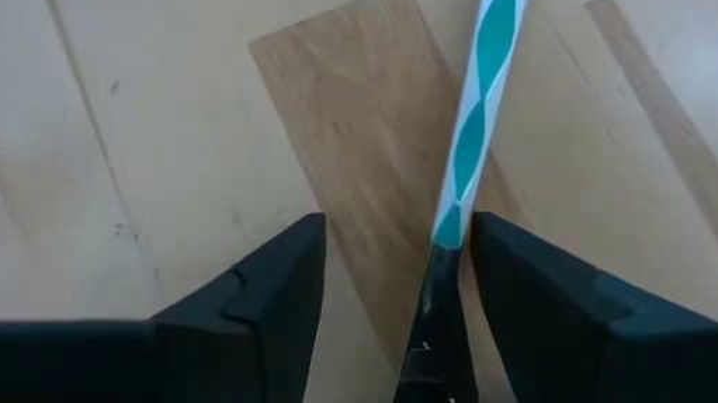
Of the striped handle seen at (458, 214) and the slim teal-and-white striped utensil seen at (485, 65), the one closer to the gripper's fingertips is the striped handle.
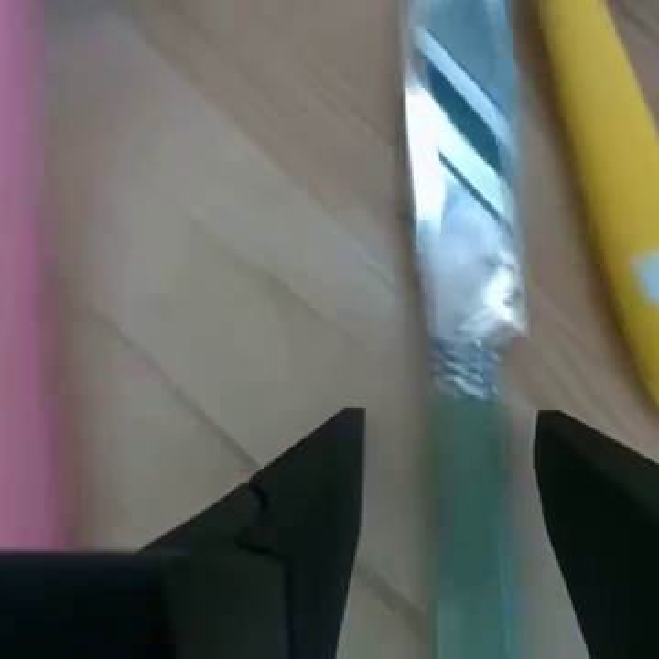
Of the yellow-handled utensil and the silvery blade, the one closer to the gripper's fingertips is the silvery blade.
